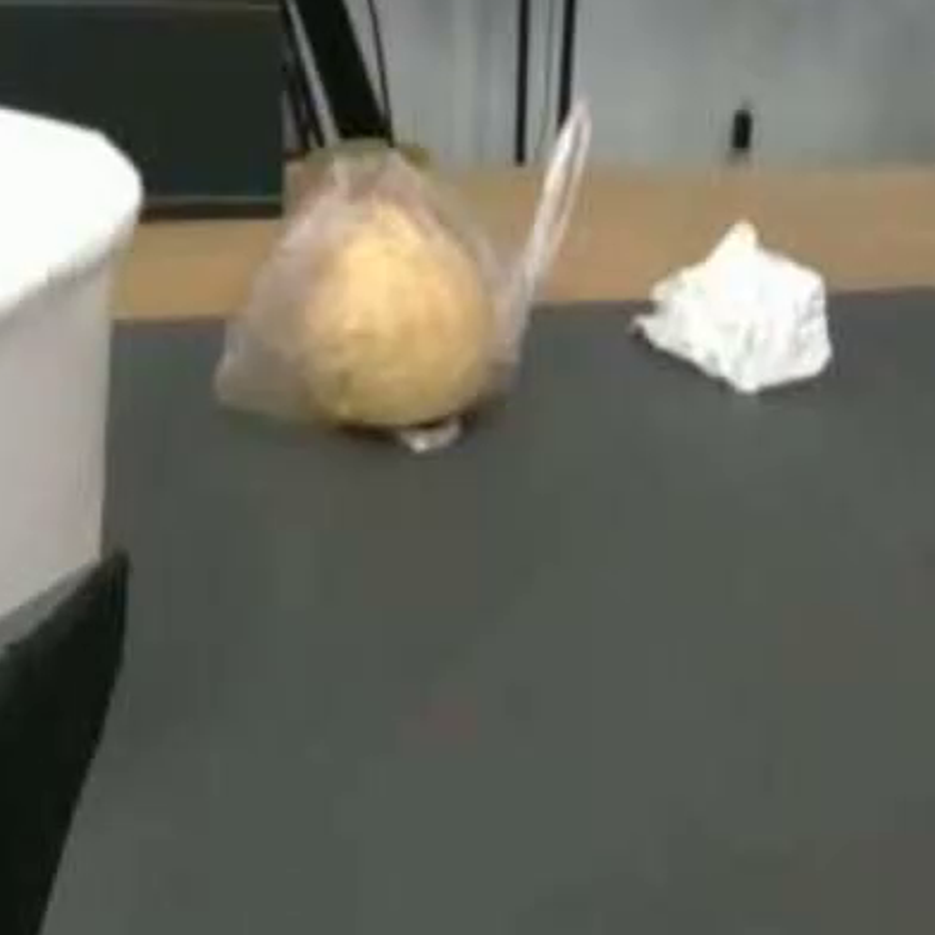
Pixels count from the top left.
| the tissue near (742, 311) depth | 49 cm. |
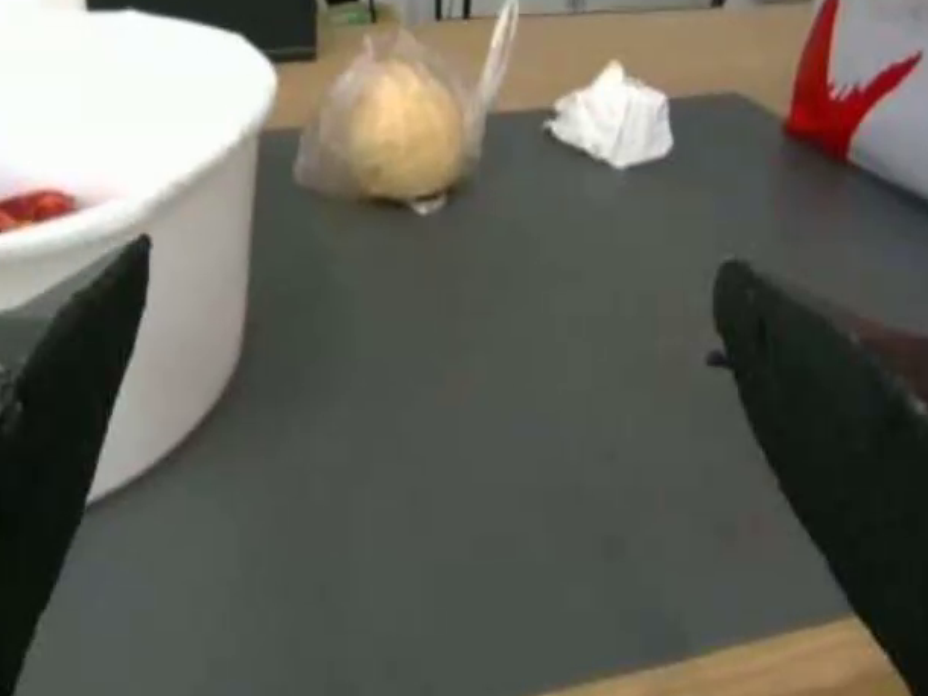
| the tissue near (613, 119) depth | 50 cm. |
